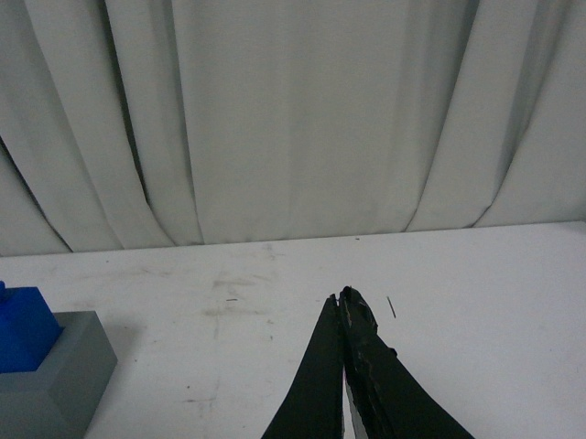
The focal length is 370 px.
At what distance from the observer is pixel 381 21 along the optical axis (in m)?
0.402

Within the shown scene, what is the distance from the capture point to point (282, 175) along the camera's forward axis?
514mm

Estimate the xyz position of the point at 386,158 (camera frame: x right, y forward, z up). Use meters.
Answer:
(0.130, 0.509, 0.091)

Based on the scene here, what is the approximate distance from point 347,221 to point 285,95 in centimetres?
22.6

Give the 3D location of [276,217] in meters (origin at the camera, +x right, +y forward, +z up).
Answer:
(-0.025, 0.565, 0.010)

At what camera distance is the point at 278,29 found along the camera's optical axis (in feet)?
1.328

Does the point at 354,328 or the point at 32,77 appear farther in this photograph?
the point at 32,77

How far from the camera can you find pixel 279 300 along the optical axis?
1.589 feet

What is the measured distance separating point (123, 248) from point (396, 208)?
442 mm

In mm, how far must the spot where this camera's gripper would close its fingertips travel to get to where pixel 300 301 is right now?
390

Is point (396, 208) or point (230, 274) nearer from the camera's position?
point (230, 274)

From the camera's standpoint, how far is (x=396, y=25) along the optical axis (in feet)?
1.330

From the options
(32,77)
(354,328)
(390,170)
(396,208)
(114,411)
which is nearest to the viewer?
(354,328)

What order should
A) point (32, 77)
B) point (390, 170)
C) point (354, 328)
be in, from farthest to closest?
1. point (390, 170)
2. point (32, 77)
3. point (354, 328)

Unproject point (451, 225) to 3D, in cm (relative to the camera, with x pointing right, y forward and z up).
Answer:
(26.4, 60.7, -0.3)

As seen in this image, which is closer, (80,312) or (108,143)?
(80,312)

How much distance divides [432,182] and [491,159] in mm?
87

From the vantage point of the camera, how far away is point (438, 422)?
0.198 feet

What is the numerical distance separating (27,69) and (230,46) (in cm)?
23.1

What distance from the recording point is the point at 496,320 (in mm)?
446

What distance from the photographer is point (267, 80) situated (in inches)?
17.15

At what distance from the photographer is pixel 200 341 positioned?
42.8cm

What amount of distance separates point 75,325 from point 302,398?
360mm

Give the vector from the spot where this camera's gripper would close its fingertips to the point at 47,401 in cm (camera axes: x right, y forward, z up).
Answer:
(-20.9, 19.5, -12.2)

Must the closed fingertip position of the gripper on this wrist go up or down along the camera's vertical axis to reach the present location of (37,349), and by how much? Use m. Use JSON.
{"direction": "down", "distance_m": 0.085}

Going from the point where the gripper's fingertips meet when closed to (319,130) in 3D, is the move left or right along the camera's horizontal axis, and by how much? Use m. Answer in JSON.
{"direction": "right", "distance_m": 0.026}

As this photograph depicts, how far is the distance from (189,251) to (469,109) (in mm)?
451
